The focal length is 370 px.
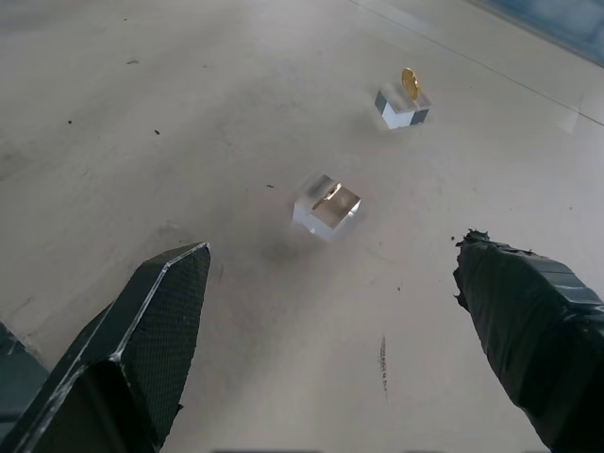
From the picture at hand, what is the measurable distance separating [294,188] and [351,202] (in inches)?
1.49

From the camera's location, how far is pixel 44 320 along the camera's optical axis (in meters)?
0.174

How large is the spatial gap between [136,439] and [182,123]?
214mm

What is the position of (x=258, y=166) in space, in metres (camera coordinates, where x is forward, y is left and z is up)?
(0.232, 0.023, 0.035)

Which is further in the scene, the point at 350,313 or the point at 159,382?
the point at 350,313

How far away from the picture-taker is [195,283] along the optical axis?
0.296ft

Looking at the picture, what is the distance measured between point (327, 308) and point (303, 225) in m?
0.051

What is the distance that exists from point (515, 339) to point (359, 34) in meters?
0.318

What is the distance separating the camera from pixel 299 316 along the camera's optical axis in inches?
7.20

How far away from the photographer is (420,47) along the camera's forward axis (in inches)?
12.88

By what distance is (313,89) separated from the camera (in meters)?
0.279

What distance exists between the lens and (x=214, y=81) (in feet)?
0.888

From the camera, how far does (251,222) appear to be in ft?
0.688

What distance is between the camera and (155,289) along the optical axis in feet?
0.228

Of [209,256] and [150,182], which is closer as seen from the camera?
[209,256]

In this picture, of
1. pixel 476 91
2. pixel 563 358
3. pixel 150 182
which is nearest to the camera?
pixel 563 358

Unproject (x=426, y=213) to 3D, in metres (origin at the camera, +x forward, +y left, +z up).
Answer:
(0.225, -0.080, 0.005)

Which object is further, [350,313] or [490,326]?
[350,313]

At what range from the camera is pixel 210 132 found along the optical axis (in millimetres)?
243

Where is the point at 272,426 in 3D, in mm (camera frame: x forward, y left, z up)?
(154, 10, -87)

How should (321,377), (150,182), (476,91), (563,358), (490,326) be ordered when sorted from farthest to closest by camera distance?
(476,91) → (150,182) → (321,377) → (490,326) → (563,358)

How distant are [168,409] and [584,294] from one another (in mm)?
81

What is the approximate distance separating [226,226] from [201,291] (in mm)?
115
